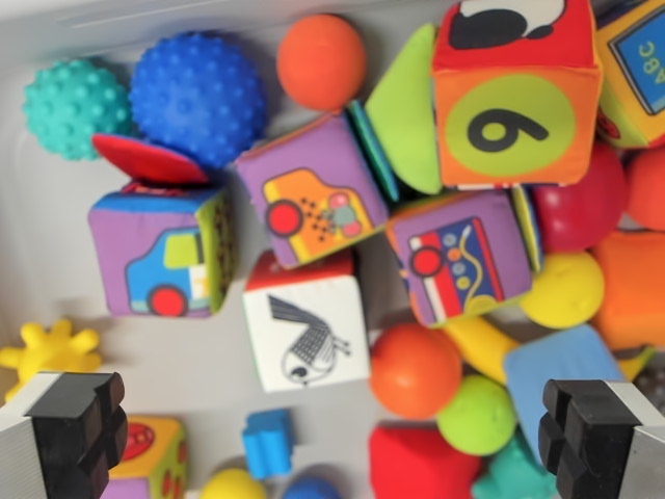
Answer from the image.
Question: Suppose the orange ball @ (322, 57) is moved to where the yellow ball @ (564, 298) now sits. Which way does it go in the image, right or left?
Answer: right

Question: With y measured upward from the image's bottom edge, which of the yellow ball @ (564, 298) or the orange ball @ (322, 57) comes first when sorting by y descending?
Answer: the orange ball

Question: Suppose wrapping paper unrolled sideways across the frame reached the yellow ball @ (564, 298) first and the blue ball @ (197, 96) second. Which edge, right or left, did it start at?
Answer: right

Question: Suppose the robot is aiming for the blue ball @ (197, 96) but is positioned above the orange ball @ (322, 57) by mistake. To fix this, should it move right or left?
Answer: left

